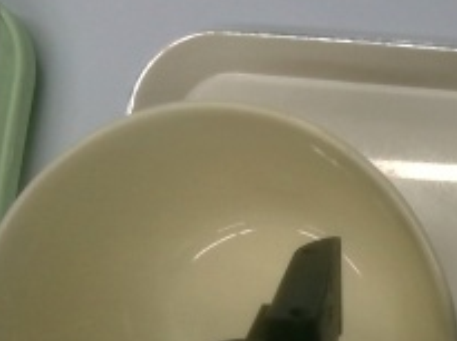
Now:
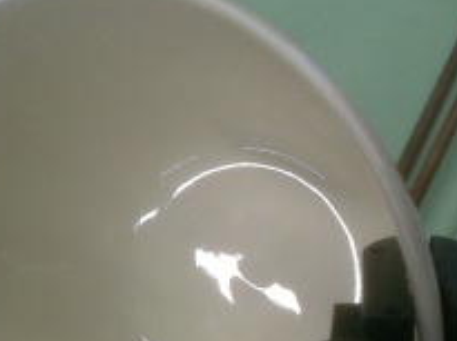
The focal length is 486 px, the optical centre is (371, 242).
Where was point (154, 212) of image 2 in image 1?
out of view
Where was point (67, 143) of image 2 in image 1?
out of view
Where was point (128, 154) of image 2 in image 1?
out of view
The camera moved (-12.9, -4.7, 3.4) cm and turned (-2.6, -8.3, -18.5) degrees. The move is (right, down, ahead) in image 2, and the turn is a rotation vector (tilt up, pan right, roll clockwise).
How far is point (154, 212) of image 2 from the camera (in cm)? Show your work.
In image 1: out of view, so can't triangulate
Depth ≈ 16.5 cm
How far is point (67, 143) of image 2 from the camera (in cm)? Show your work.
In image 1: out of view, so can't triangulate
Depth ≈ 13.9 cm
